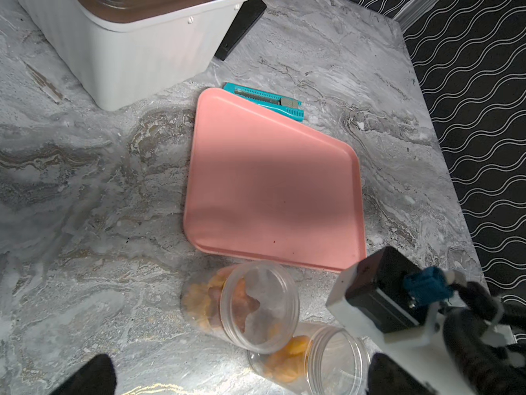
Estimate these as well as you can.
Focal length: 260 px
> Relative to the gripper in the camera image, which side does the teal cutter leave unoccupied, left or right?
left
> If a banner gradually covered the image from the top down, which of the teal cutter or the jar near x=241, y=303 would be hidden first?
the teal cutter
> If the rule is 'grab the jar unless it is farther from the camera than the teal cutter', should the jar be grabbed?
yes
